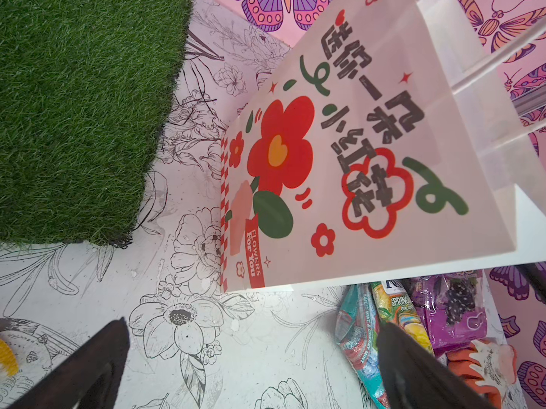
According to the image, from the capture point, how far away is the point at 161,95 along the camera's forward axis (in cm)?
33.0

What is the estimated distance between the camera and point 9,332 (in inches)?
7.71

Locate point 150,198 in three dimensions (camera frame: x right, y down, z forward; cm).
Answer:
(-14.1, -0.7, 28.0)

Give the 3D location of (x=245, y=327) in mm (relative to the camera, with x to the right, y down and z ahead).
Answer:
(-34, 137, 309)

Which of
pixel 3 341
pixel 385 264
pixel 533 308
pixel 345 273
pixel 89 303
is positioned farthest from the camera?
pixel 533 308

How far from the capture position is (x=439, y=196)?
0.418 ft

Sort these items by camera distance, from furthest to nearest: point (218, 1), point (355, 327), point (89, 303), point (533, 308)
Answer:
1. point (533, 308)
2. point (218, 1)
3. point (355, 327)
4. point (89, 303)

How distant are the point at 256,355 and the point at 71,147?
29.8cm

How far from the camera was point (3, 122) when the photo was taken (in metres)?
0.22

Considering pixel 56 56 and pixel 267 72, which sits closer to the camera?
pixel 56 56

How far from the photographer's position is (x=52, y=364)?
0.20 metres

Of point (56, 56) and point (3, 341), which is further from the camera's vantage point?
point (56, 56)

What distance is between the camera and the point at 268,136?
0.26 m

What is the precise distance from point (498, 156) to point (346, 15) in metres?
0.15

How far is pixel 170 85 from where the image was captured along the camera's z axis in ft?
1.13

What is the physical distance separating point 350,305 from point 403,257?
27.3cm

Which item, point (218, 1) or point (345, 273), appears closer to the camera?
point (345, 273)

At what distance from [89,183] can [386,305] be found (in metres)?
0.41

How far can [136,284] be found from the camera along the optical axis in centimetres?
25.7

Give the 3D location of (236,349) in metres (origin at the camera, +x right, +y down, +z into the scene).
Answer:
(-0.043, 0.155, 0.295)

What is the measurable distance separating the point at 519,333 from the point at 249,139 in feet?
2.72

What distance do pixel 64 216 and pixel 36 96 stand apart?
0.420 feet

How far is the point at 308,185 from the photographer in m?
0.20
